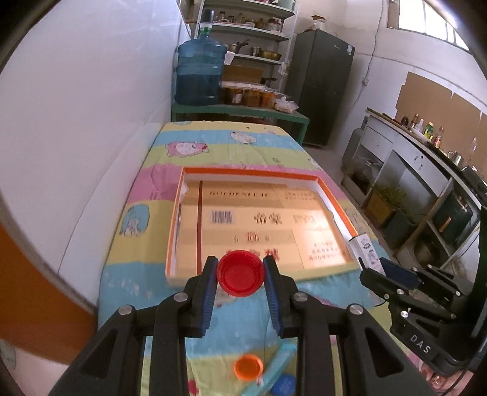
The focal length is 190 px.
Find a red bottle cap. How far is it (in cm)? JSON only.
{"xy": [240, 274], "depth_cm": 10.9}
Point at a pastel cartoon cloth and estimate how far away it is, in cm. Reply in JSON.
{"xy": [231, 143], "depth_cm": 53.4}
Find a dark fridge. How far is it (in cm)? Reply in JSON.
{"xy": [323, 85], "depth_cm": 157.9}
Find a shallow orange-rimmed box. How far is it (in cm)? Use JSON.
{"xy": [253, 172], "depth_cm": 37.5}
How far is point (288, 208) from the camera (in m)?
0.342
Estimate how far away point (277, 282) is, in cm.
8.7
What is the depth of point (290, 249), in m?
0.277
